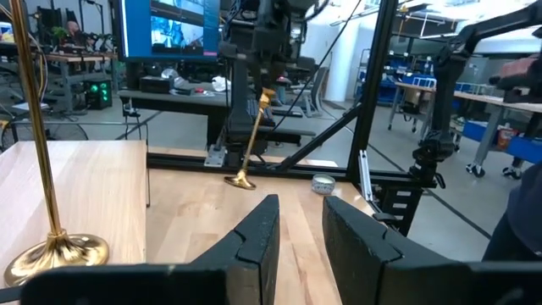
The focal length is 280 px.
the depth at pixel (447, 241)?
6.8 ft
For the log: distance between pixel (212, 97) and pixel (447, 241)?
6.7 ft
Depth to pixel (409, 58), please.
17.2 ft
